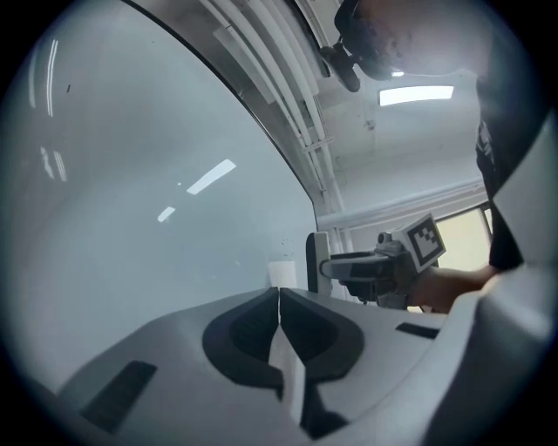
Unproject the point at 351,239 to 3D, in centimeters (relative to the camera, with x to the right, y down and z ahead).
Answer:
(121.8, 28.4, 203.9)

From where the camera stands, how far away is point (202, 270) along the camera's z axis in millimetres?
105

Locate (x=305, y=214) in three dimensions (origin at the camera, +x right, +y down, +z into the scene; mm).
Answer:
(104, -33, 512)

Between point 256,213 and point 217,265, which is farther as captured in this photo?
point 256,213

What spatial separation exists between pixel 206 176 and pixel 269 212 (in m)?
0.137

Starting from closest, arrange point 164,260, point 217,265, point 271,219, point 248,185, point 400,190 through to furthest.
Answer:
point 164,260 < point 217,265 < point 248,185 < point 271,219 < point 400,190

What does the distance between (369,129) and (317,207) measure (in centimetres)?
167.3

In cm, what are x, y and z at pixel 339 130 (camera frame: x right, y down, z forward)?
(98.9, -152.8, 178.5)

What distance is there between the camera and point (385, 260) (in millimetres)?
150

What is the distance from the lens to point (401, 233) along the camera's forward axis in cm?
15.3

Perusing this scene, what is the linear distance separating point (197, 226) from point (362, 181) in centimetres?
268.3

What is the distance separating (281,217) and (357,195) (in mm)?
2295

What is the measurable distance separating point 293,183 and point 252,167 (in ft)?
0.852

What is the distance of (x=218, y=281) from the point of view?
0.379ft

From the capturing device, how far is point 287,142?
73.12 inches

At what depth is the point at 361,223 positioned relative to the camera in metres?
2.069

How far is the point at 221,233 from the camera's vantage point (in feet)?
0.443

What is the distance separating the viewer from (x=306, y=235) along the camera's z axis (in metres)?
0.445

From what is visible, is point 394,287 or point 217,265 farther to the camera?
point 394,287

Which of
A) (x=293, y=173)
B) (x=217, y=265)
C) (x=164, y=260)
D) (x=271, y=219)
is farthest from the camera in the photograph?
(x=293, y=173)

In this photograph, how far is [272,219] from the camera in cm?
25.0

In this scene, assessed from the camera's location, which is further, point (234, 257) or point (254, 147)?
point (254, 147)
